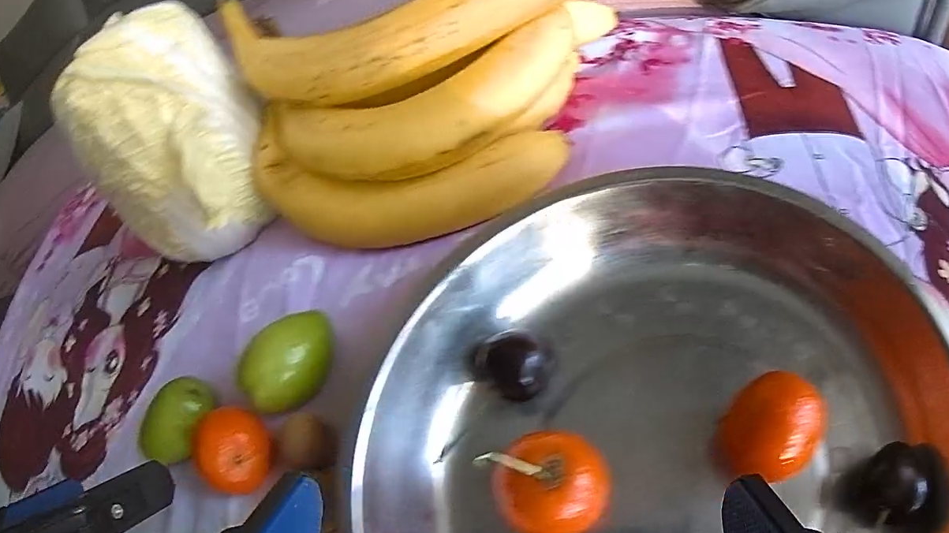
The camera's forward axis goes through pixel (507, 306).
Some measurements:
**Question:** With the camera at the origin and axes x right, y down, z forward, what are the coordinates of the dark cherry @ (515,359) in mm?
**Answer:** (-1, 9, 175)

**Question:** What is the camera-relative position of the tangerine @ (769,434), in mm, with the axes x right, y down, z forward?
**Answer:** (77, 30, 132)

